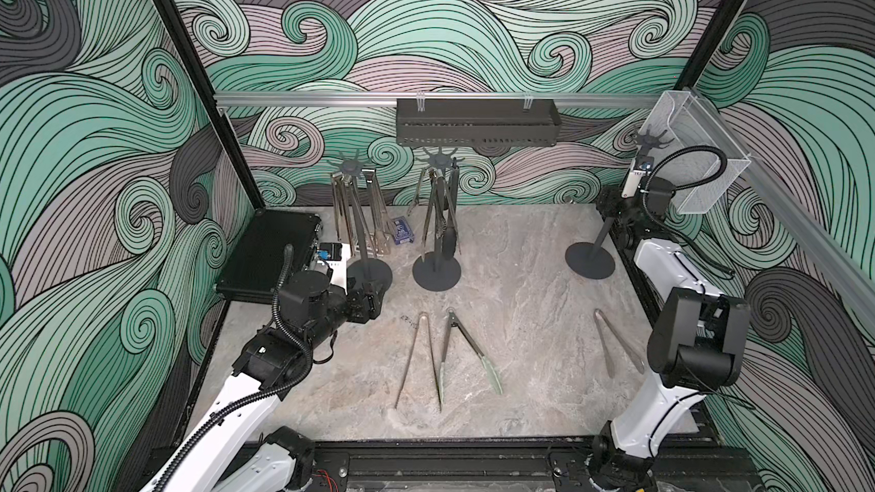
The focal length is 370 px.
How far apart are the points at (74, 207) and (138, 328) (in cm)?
27.1
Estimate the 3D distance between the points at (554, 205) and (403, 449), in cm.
87.7
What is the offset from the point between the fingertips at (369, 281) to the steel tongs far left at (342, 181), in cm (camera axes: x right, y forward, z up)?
-5.2, -0.9, 19.7
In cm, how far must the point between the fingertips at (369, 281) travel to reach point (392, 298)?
28.8
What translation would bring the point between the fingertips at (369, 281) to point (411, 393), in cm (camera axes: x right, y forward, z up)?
8.1, 11.7, -27.1
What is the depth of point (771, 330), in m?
0.729
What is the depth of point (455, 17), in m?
0.835
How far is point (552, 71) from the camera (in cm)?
93.7
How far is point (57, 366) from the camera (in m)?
0.583
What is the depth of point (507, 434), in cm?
80.0
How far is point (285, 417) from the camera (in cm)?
82.4
